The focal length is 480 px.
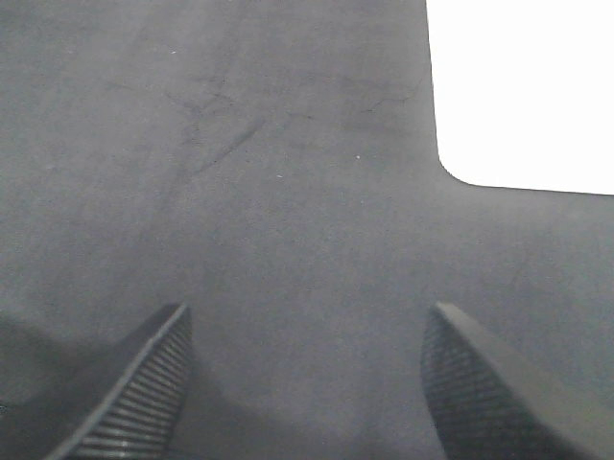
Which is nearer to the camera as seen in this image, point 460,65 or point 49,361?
point 49,361

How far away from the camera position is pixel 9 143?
0.42 m

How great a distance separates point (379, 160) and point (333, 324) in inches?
6.07

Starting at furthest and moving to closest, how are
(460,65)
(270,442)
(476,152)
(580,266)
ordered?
(460,65) → (476,152) → (580,266) → (270,442)

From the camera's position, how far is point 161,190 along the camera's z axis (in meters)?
0.40

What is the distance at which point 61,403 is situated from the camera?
0.08 m

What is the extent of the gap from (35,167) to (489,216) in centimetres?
37.6

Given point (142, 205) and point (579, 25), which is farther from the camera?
point (579, 25)

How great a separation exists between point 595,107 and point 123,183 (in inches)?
16.98

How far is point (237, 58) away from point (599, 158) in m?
0.35

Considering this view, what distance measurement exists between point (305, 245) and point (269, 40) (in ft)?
0.81

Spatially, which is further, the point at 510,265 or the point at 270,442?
the point at 510,265

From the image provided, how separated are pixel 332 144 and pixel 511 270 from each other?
0.588ft

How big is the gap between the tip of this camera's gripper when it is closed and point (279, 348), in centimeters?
21.5

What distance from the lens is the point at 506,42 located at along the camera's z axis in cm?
50.5

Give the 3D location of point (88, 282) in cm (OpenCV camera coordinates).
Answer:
(-15.8, 5.0, 35.0)

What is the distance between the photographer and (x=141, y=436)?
8.9cm

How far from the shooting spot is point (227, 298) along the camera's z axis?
0.34 meters

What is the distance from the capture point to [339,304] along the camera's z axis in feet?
1.12

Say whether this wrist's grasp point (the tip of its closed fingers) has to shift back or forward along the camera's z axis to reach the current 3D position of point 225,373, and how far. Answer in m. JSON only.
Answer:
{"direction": "forward", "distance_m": 0.196}

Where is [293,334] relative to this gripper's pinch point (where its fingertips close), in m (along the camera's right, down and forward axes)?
(-0.010, 0.053, 0.210)

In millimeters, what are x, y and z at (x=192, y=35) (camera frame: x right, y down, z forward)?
(-120, -185, 504)

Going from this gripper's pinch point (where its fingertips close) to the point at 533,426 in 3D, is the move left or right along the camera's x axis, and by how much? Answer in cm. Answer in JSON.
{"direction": "right", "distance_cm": 3.3}

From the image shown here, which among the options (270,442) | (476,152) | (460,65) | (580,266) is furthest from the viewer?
(460,65)

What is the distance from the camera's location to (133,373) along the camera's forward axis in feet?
0.28

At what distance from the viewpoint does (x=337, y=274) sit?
0.36m

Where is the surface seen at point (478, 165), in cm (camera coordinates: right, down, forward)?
(14.7, -4.1, 41.4)
